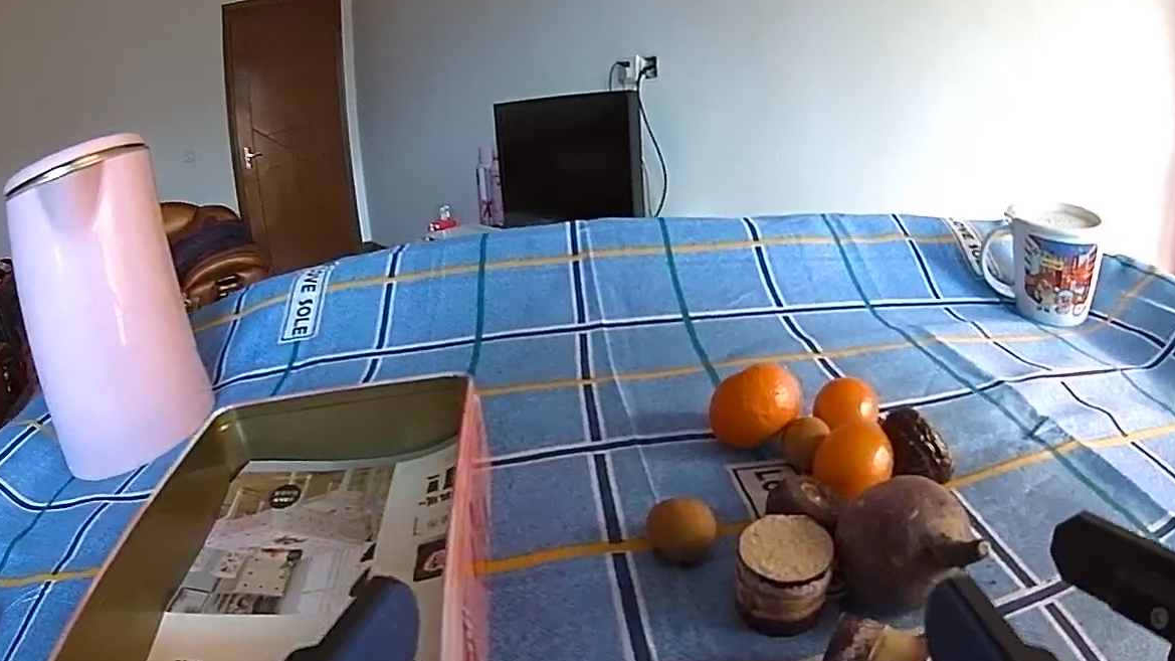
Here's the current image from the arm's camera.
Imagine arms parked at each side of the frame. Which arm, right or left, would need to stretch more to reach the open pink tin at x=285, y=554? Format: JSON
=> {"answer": "right"}
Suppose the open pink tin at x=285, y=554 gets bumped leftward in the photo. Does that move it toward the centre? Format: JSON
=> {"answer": "no"}
